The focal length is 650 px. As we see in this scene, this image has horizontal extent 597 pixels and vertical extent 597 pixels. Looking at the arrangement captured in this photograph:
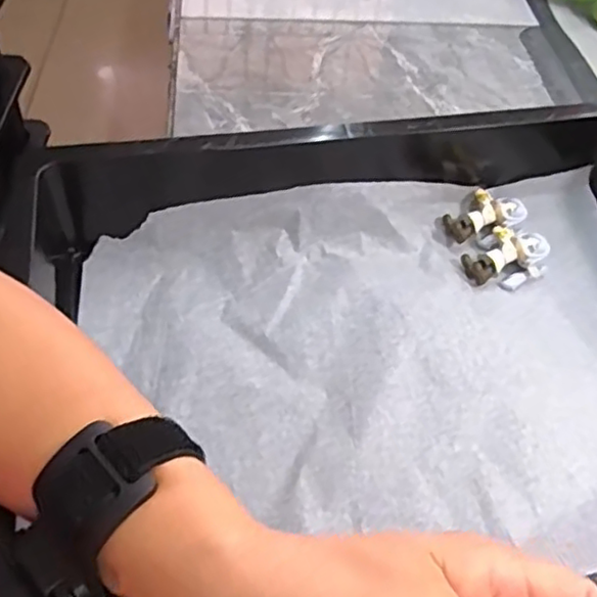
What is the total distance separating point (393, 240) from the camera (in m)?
0.494

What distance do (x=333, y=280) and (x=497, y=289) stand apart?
4.82 inches

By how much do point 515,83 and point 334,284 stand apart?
336mm

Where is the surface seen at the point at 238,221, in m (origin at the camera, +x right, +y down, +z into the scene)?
(-0.044, -0.058, 0.480)

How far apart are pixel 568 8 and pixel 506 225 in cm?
39.6

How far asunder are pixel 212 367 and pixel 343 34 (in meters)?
0.431

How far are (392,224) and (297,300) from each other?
94mm

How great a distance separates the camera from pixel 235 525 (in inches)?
8.55

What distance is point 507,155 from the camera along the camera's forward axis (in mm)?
511

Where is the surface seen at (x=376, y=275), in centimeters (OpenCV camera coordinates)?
(5.6, -1.8, 46.9)

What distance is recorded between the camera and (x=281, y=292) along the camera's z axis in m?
0.460

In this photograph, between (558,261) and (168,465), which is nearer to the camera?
(168,465)

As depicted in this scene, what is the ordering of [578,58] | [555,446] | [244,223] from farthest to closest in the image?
[578,58] → [244,223] → [555,446]

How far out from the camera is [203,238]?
1.592 feet

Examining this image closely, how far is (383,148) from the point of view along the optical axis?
527mm

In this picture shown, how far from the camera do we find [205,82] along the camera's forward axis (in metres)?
0.627

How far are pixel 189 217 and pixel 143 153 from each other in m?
0.065

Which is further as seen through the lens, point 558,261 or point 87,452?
point 558,261

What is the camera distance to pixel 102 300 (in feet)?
1.505

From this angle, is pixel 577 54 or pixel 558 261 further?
pixel 577 54

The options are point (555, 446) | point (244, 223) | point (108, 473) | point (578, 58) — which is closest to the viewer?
point (108, 473)

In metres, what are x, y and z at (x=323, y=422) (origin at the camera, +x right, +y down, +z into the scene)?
(0.016, 0.074, 0.417)

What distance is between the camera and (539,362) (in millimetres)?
437
